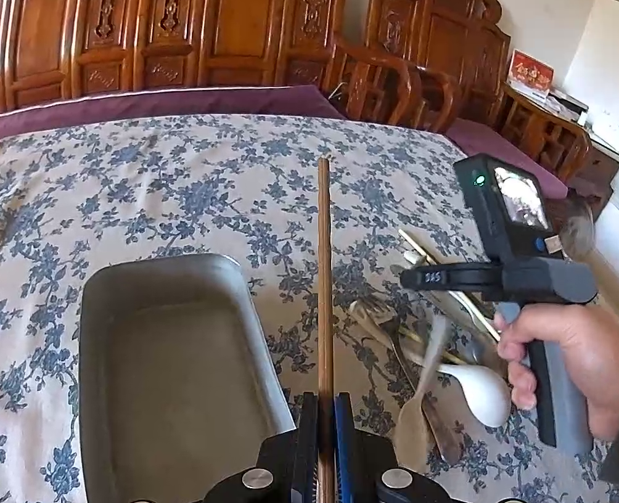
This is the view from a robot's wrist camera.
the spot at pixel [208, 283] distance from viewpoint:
30.2 centimetres
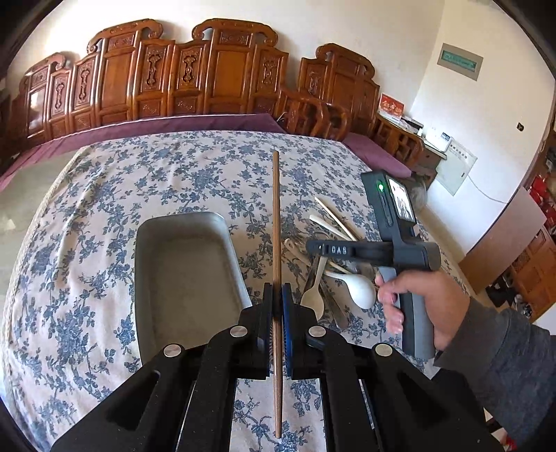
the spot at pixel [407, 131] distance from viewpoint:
122.0 centimetres
